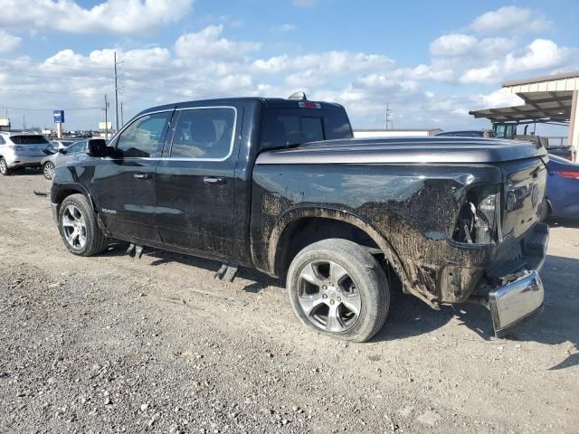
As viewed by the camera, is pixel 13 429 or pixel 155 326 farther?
pixel 155 326

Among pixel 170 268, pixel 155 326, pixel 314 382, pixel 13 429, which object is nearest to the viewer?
pixel 13 429

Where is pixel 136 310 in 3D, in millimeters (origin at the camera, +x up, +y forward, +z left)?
(-851, 4273, 1394)

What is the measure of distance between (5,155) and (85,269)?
49.6 ft

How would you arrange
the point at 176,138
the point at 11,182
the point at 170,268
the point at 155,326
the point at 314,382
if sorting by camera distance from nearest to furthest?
the point at 314,382, the point at 155,326, the point at 176,138, the point at 170,268, the point at 11,182

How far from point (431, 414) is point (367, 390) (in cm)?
43

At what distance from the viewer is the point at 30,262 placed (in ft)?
18.8

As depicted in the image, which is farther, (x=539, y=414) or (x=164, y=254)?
(x=164, y=254)

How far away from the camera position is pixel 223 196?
4.18m

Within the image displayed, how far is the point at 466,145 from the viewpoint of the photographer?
128 inches

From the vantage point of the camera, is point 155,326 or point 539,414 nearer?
point 539,414

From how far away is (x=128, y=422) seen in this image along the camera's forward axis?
2646mm

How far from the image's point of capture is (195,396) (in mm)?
2912

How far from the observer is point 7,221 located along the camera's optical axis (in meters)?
8.34

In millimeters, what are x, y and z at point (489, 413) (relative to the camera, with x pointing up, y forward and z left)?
(-1160, 2771, -1181)

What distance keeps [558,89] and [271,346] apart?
17.2m

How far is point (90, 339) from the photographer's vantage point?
12.1ft

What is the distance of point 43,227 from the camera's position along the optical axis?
7.88 meters

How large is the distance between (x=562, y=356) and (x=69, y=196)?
5.59 m

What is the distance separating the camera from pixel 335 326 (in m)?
3.69

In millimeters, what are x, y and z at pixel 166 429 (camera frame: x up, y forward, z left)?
(-1172, 2598, 677)

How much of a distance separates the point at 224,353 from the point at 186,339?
0.40 metres

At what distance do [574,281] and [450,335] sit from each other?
2.22 metres
